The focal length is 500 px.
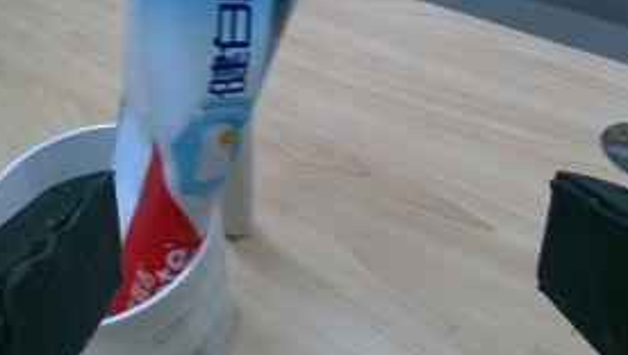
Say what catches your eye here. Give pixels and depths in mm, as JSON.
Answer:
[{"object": "cup", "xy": [149, 333], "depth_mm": 142}, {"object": "tube", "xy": [205, 26], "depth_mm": 105}, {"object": "thin white stick", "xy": [240, 194], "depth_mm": 227}]

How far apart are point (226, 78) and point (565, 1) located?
1656 millimetres

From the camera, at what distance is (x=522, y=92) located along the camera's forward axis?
336mm

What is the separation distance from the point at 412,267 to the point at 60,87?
25.6cm

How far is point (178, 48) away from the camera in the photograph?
107 mm

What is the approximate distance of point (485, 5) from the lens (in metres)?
1.465

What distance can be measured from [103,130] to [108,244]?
0.097 metres

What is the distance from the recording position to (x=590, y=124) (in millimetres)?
320

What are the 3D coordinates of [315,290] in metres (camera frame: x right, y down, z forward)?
(0.000, 0.054, 0.240)

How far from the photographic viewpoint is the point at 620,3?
1.495m

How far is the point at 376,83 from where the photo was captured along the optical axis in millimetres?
336

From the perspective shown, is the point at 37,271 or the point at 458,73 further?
the point at 458,73

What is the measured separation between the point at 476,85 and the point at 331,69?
0.099m

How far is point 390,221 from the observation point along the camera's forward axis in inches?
10.50

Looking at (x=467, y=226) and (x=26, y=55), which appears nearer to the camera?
(x=467, y=226)

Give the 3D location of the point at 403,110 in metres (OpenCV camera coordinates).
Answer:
(0.057, -0.043, 0.321)

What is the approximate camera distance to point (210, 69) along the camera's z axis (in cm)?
11.1

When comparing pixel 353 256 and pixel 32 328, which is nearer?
pixel 32 328
